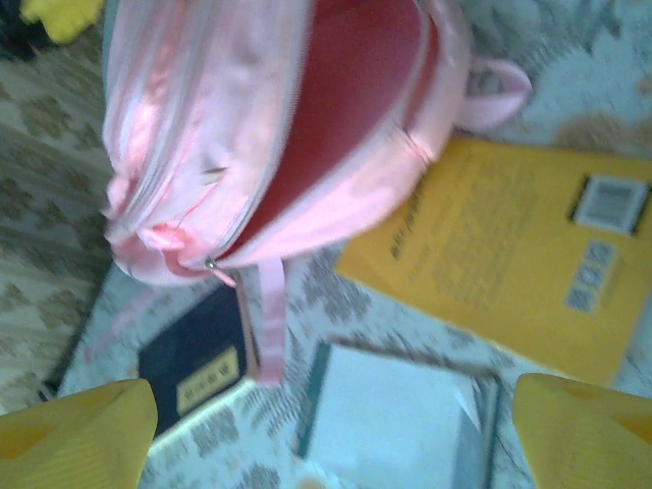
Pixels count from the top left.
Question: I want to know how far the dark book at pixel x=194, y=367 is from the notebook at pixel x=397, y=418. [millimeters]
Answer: Close to 244 mm.

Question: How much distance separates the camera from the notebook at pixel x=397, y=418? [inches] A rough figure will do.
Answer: About 11 in from the camera.

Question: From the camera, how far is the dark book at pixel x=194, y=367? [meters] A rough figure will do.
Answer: Roughly 0.43 m from the viewpoint.

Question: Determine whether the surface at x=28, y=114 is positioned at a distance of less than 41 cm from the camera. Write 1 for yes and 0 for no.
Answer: 0

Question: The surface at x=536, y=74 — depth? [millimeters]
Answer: Roughly 317 mm from the viewpoint.

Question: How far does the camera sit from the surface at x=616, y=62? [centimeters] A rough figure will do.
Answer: About 28 cm.

